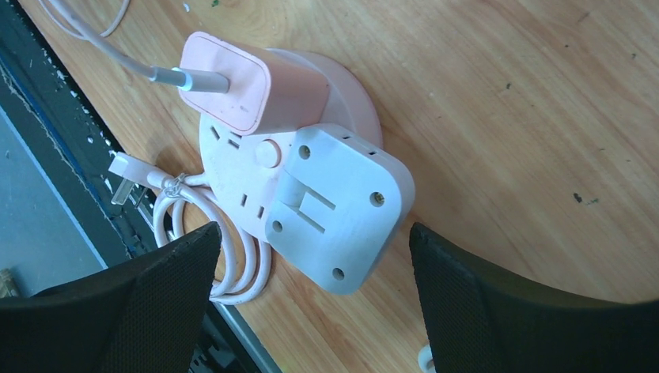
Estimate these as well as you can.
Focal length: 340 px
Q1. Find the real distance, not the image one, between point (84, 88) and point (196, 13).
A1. 154 mm

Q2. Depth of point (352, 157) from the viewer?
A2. 129 mm

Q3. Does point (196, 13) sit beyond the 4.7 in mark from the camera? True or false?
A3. true

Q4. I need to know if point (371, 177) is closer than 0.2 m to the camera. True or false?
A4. true

